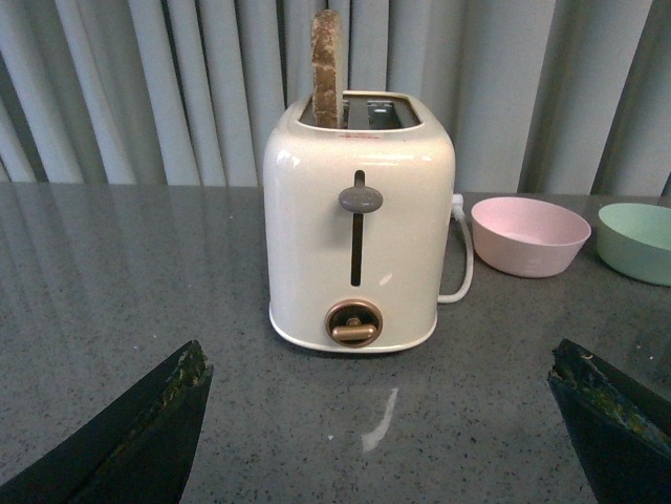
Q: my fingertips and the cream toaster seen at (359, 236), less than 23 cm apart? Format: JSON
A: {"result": true}
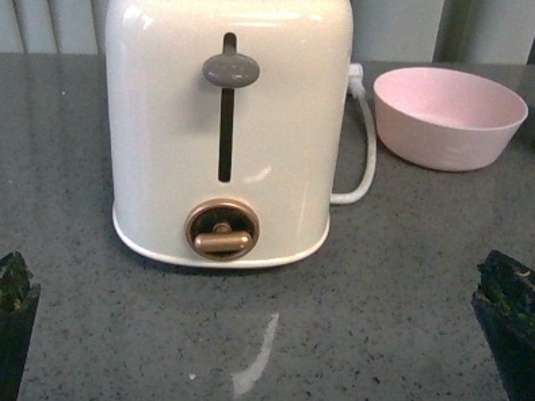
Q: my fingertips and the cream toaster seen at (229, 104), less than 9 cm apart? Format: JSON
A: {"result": false}
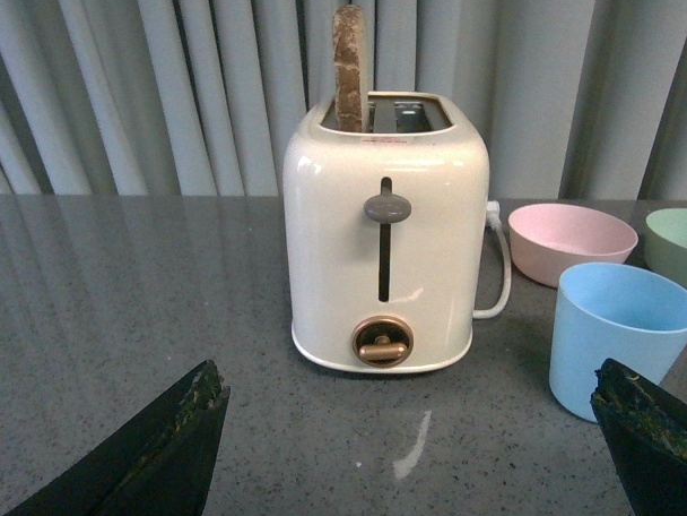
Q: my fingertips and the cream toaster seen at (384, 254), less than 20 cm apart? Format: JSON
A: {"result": true}
